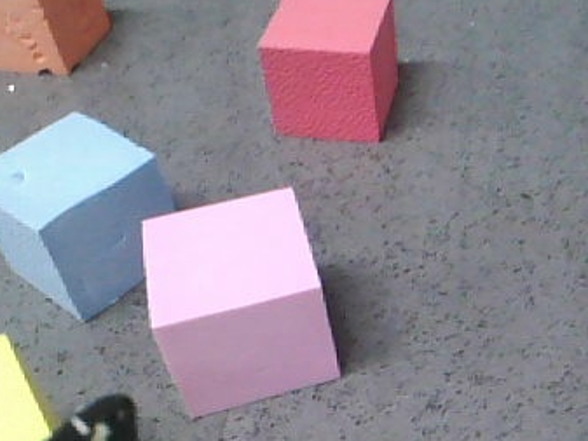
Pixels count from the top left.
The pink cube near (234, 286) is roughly 62mm across.
